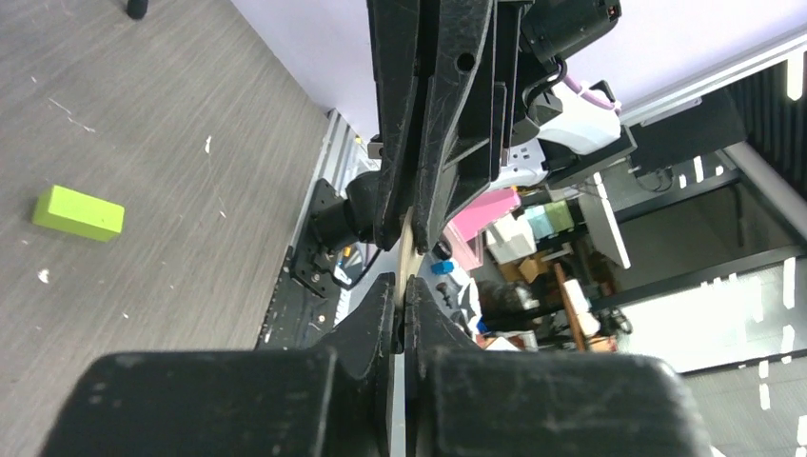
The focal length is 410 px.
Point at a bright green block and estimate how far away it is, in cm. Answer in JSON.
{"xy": [78, 212], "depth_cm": 30.9}
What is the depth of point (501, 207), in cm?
101.8
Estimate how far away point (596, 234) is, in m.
1.120
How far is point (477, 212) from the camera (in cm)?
101.3
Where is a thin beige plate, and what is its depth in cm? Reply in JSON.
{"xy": [407, 243], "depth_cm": 15.2}
